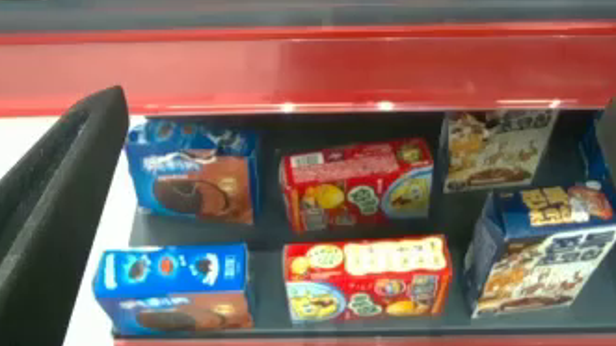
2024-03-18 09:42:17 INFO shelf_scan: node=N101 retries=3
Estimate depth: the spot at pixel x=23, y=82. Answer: 7.8 inches
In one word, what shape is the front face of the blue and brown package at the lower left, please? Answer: Rectangular
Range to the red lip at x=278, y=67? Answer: 7.6 inches
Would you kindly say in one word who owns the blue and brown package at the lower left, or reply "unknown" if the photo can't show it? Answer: Unknown
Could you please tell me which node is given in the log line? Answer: The node given in the log line is N101.
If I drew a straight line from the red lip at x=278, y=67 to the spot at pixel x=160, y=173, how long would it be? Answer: 11.0 inches
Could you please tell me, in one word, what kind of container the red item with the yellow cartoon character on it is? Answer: Box
